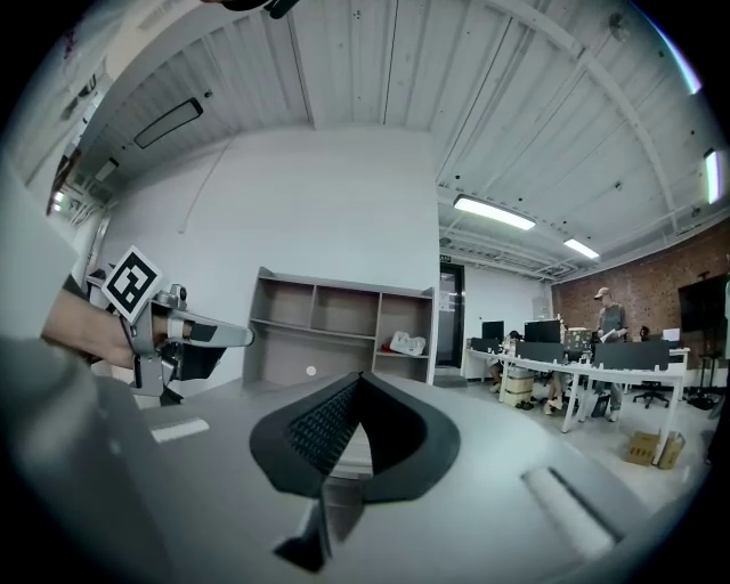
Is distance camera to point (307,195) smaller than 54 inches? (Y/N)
Y.
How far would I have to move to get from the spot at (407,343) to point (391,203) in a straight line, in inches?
33.3 inches.
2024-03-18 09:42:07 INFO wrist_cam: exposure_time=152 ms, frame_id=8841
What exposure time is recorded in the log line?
152 ms
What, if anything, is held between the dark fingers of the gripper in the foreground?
Nothing
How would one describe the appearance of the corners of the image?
Dark, with fisheye vignetting
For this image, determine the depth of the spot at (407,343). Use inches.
29.6 inches.
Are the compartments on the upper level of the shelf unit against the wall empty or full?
Empty
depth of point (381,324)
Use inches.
34.6 inches.
